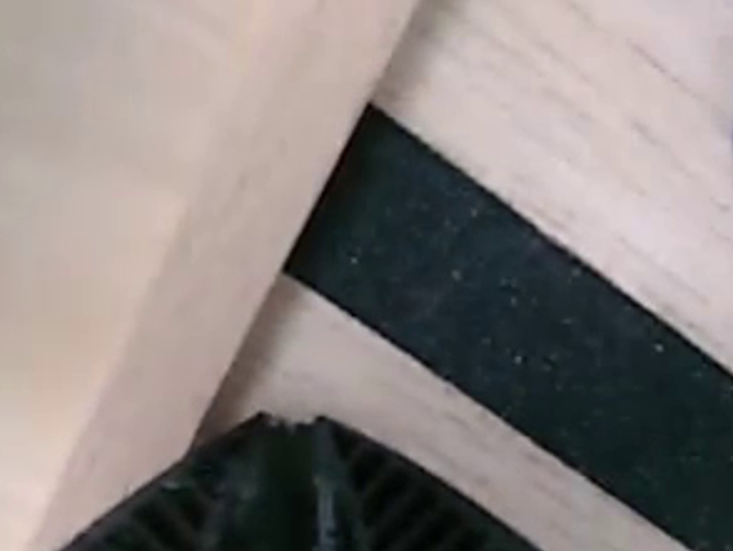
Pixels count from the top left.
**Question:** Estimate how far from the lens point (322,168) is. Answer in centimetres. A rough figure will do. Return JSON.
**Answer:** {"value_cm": 11}

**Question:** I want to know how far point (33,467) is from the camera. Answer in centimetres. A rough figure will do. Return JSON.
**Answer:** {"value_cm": 12}

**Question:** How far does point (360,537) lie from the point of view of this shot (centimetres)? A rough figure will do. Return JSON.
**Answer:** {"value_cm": 11}

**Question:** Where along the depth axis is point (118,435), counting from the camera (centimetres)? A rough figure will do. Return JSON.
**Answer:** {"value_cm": 12}

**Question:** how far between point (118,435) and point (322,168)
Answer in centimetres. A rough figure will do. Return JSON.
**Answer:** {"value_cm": 4}

